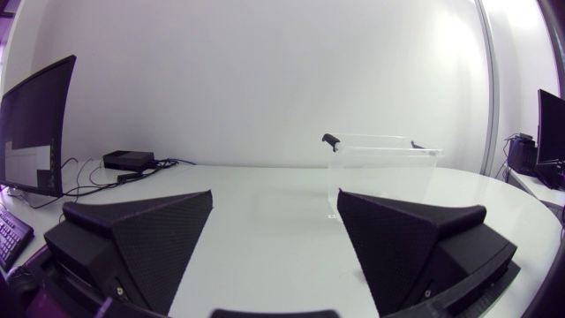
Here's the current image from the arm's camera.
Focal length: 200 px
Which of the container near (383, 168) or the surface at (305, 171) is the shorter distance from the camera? The container near (383, 168).
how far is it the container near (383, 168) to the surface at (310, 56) About 0.536 m.
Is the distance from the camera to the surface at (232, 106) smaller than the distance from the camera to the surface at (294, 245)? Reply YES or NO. NO.
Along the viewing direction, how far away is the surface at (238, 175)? About 0.701 m.
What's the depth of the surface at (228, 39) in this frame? About 0.702 m.
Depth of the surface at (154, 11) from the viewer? About 0.656 m.
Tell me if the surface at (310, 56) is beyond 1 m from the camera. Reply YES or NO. NO.
